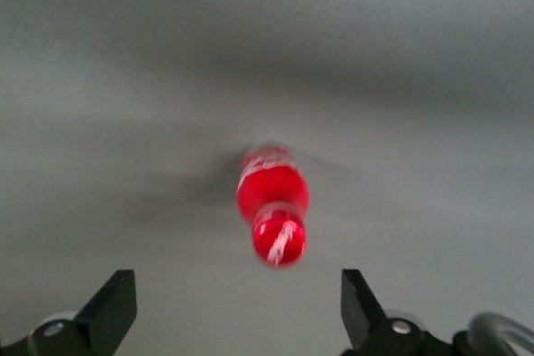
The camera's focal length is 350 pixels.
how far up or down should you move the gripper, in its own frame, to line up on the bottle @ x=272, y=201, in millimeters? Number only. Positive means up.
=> +20
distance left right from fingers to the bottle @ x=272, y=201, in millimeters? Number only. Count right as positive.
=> +19
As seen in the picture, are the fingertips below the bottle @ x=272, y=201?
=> yes
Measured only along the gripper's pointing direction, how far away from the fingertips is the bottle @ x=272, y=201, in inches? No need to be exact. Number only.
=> 2
